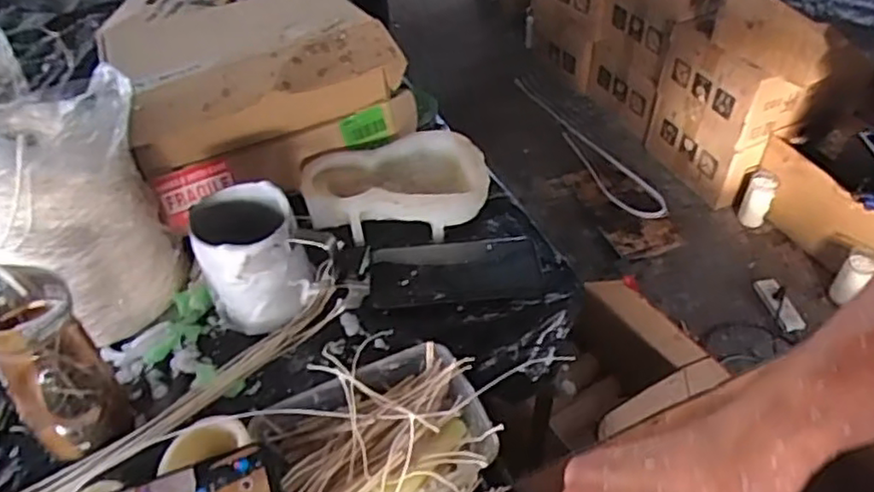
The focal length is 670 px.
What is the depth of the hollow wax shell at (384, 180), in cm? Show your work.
Opposite edges: (309, 216), (488, 173)
Real span ≈ 19.1 cm
Span in pixels = √((488 - 309)² + (216 - 173)²) = 184 px
Distance = focal length × real span / span in pixels = 670 × 19.1 / 184 = 69.5 cm
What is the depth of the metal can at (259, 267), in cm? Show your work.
Opposite edges: (224, 188), (281, 326)
Real span ≈ 13.0 cm
Span in pixels = √((281 - 224)² + (326 - 188)²) = 149 px
Distance = focal length × real span / span in pixels = 670 × 13.0 / 149 = 58.5 cm
